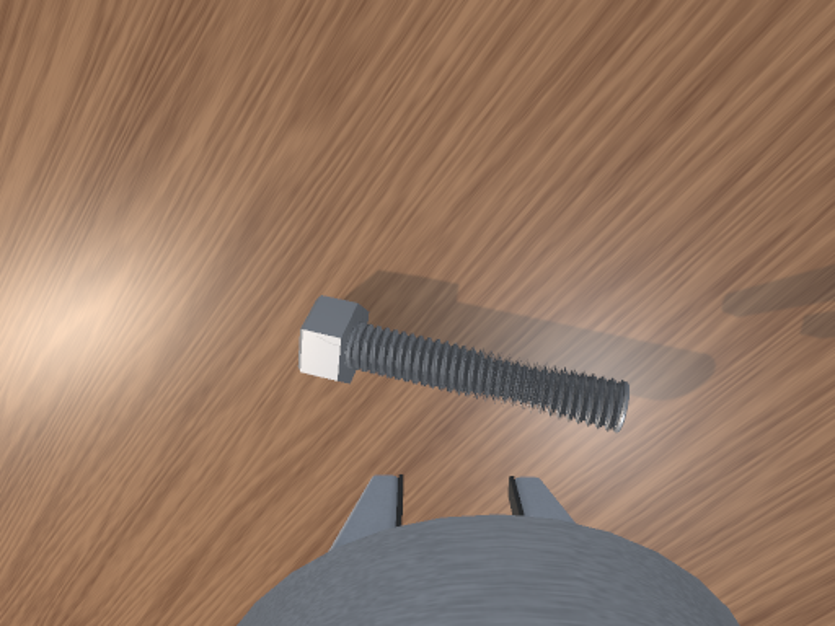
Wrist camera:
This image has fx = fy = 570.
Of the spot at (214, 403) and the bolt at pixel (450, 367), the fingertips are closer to the bolt at pixel (450, 367).
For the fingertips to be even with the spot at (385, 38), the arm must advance 7 centimeters.
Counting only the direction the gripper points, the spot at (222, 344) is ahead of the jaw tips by 8 centimeters.
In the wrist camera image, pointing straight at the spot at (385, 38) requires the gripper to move up.
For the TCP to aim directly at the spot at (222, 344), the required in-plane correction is 8 centimeters to the left and 0 centimeters up.
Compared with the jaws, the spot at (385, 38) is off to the left.
